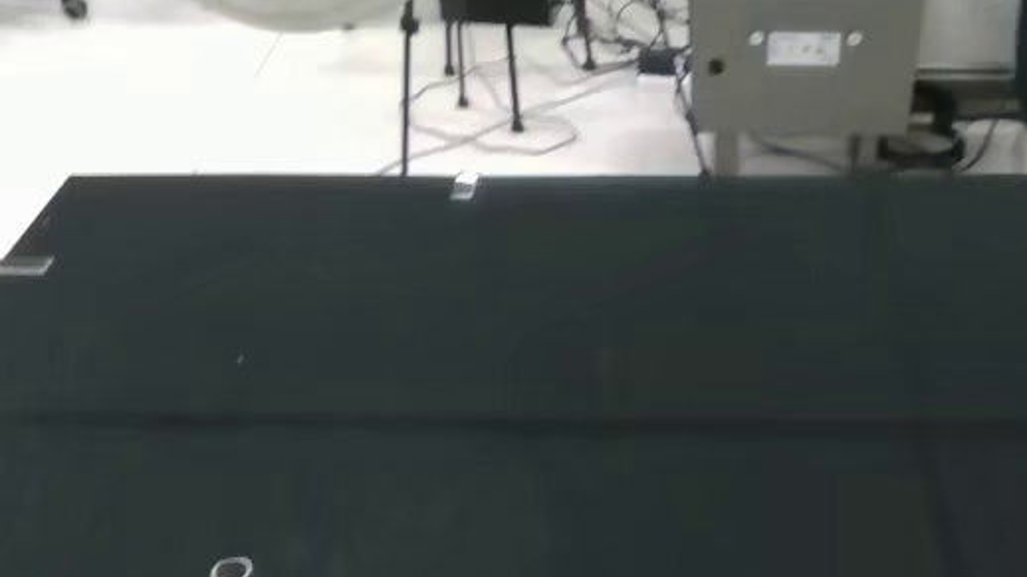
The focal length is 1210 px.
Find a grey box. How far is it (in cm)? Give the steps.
Location: (803, 56)
Edges: (692, 51), (916, 51)
Apparent span = 916 - 692 = 224 px
Physical span ≈ 41.6 cm
Depth = focal length · physical span / apparent span = 1210 · 41.6 / 224 = 224.7 cm
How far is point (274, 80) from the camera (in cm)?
296.8
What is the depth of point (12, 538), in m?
0.724
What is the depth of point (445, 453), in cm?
77.9
